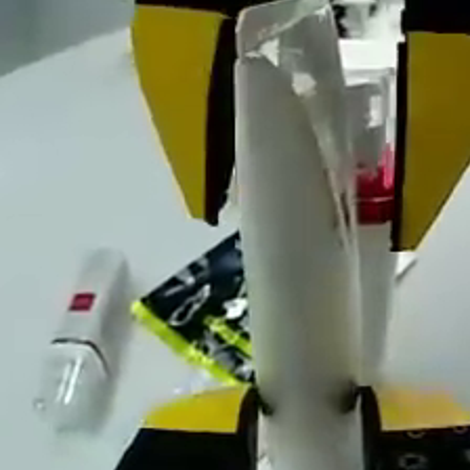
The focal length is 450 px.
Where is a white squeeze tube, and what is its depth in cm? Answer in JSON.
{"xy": [290, 126], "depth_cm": 7.7}
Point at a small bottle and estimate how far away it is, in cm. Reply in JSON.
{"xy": [80, 353], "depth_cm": 20.2}
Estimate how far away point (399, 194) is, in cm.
8.9
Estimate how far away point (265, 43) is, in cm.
7.3
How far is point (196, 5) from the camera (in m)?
0.082
